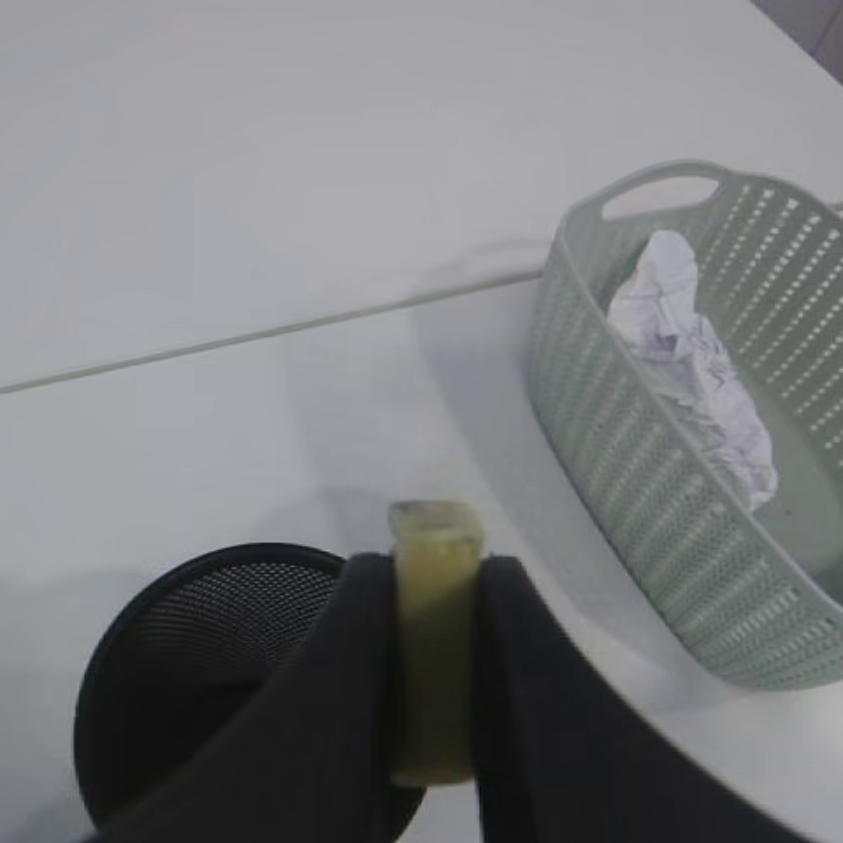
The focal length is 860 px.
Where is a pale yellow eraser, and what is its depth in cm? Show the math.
Position in the image: (434, 668)
Endpoints: (437, 501), (439, 785)
Span in pixels = sqrt((439 - 437)^2 + (785 - 501)^2) = 284 px
Actual span: about 3.6 cm
Depth = focal length * actual span / span in pixels = 860 * 3.6 / 284 = 10.9 cm
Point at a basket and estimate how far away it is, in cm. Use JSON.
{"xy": [682, 527], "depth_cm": 30.8}
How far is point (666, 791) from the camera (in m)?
0.068
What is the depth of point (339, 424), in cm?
37.9
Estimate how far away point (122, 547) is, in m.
0.323
